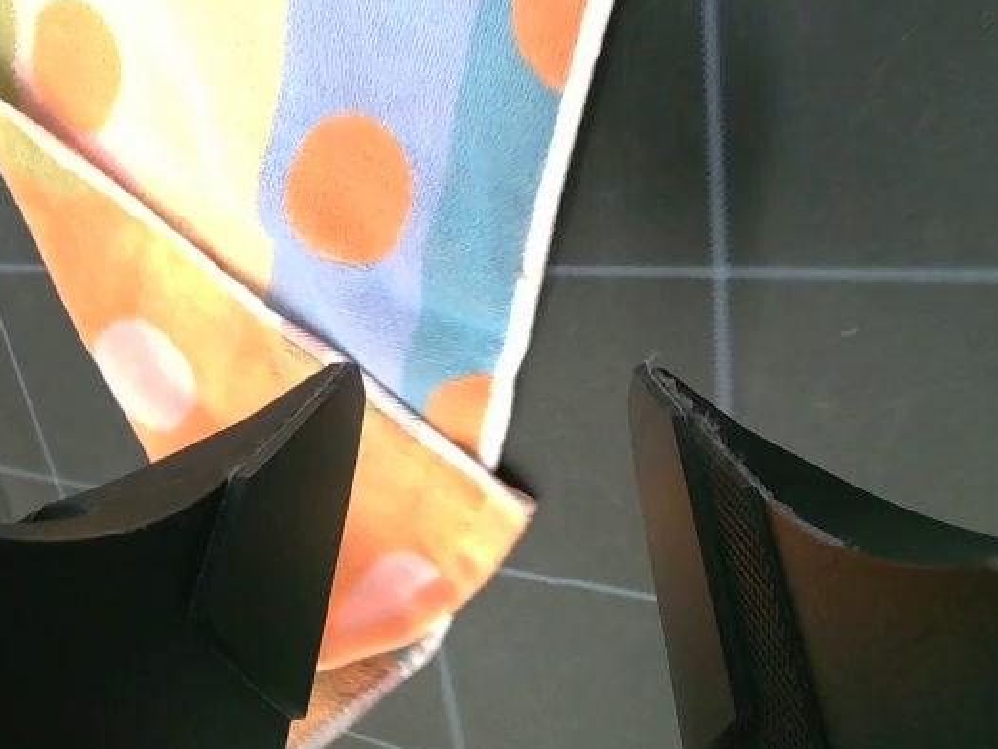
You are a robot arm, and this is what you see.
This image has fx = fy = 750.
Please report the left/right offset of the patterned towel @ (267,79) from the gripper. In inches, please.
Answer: left by 2.8
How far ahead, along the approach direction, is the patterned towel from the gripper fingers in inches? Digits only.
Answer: 4.6
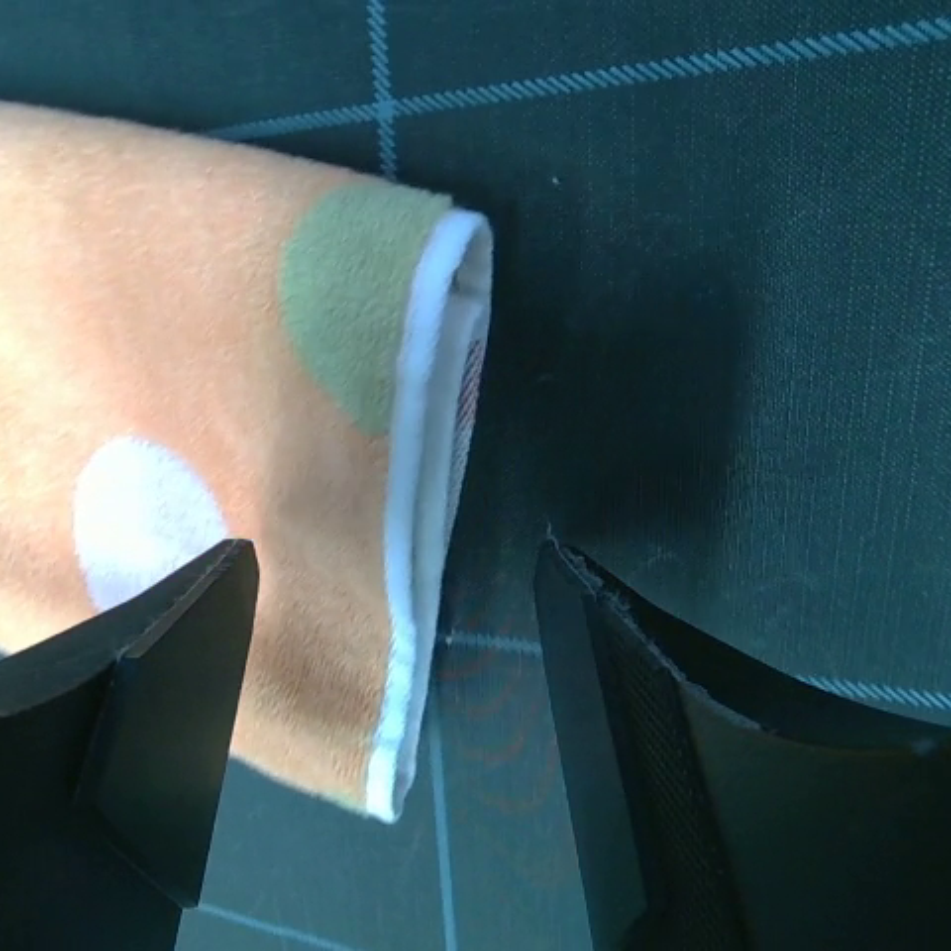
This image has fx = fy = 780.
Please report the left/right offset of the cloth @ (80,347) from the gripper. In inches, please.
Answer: left by 2.6
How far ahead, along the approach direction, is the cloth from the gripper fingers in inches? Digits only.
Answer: 1.7
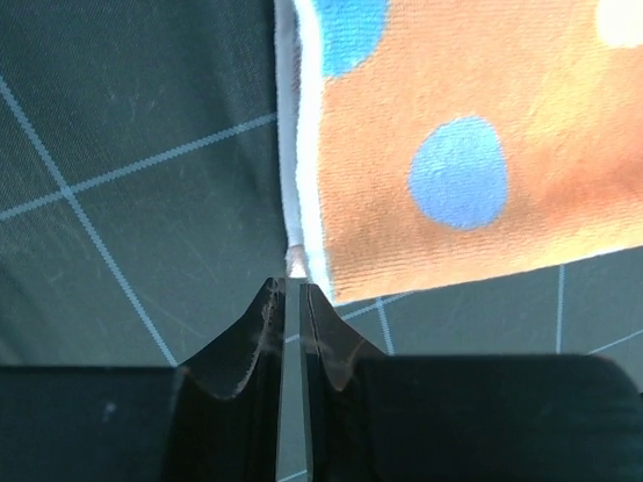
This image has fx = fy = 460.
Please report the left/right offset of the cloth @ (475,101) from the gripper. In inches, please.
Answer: right by 2.6
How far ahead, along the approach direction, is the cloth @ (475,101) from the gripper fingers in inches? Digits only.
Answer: 2.3
